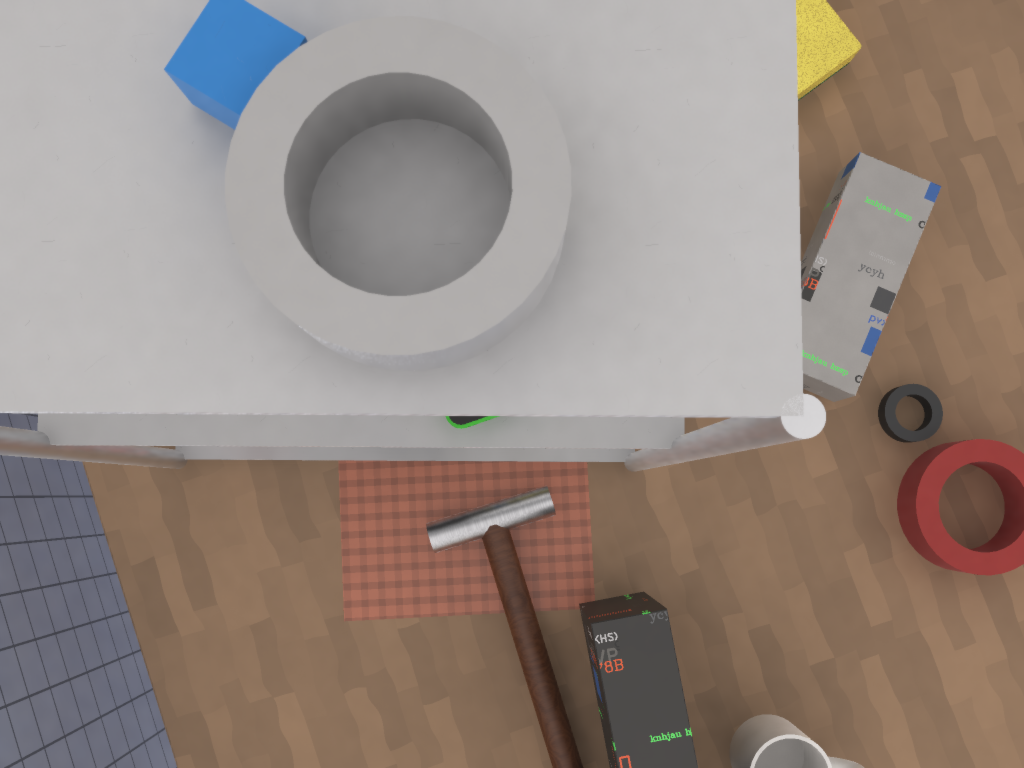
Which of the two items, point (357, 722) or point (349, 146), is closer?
point (349, 146)

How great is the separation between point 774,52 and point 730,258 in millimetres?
81

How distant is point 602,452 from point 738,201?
1.941ft

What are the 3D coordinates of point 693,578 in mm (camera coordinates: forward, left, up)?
(1006, -159, -170)

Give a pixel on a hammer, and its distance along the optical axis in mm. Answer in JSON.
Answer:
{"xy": [517, 603], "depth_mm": 978}

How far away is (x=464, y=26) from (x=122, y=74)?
5.14 inches

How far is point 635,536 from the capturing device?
3.311ft

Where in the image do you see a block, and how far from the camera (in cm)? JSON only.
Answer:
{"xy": [229, 57], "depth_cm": 39.8}

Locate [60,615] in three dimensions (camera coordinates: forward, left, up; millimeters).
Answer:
(1289, 507, -260)

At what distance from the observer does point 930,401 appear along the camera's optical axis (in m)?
1.001

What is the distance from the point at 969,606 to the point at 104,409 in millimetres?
821

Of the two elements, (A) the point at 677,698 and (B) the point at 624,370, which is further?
(A) the point at 677,698

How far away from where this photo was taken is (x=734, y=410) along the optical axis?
422 mm

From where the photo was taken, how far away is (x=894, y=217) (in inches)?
38.19

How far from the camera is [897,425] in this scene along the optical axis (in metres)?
0.999

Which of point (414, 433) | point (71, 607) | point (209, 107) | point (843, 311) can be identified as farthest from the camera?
point (71, 607)

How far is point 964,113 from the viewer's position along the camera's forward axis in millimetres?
1046

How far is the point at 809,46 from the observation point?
101.1 centimetres

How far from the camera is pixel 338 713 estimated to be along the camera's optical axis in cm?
99.5
